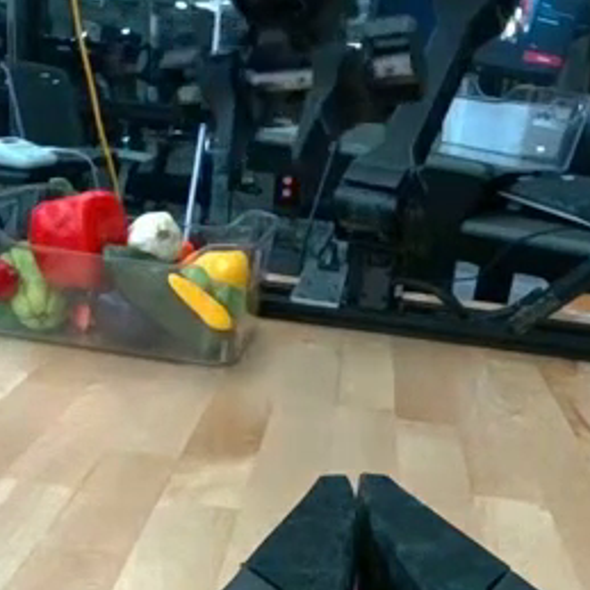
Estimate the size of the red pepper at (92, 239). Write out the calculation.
True size ~ 7.8 cm
Edge pixels: (30, 239), (126, 239)
Apparent size = 126 - 30 = 96 px
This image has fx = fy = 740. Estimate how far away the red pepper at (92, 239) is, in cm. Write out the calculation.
Distance from the camera = focal length * true size / apparent size = 740 * 7.8 / 96 = 60.1 cm
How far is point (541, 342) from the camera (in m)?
0.74
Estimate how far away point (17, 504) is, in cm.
40.2
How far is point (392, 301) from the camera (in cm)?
77.6
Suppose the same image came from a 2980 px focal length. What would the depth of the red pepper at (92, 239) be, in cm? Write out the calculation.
Distance from the camera = focal length * true size / apparent size = 2980 * 7.8 / 96 = 242.1 cm
